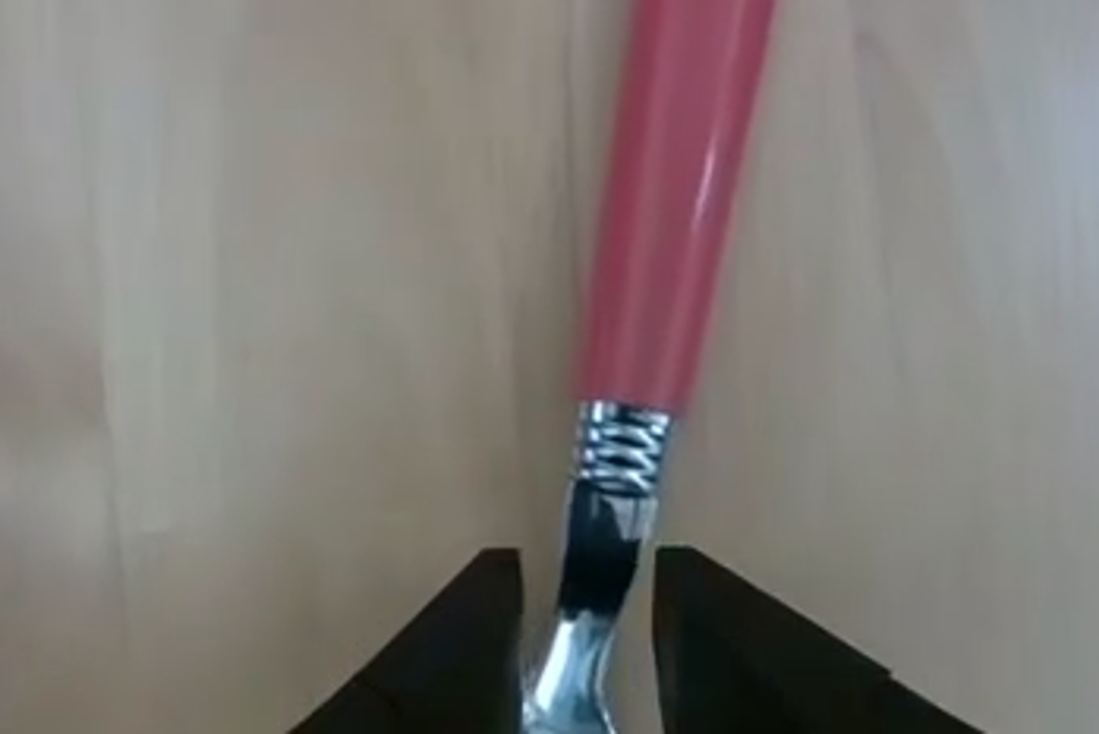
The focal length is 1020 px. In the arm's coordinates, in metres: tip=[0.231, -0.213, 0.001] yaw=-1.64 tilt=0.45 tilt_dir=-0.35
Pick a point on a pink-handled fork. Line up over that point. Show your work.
Pink-handled fork: pixel (684, 181)
Spot straight below the gripper: (577, 586)
Error right in the picture ≈ 0.012 m
Error up in the picture ≈ 0.045 m
Picture right, in the arm's axes = (cos(yaw), sin(yaw)) = (cos(-1.64), sin(-1.64)) = (-0.069, -0.998)
Picture up, in the arm's axes = (-sin(yaw), cos(yaw)) = (0.998, -0.069)
Move = error right × picture right + error up × picture up = 0.012 × (-0.069, -0.998) + 0.045 × (0.998, -0.069) = (0.044, -0.015) m
Goal = tip + move = (0.231, -0.213) + (0.044, -0.015) = (0.275, -0.228) m
Length of the move = √(0.044² + (-0.015)²) = 0.046 m
Lined up before the move (within 0.02 m)? 0.046 ≥ 0.02, so no
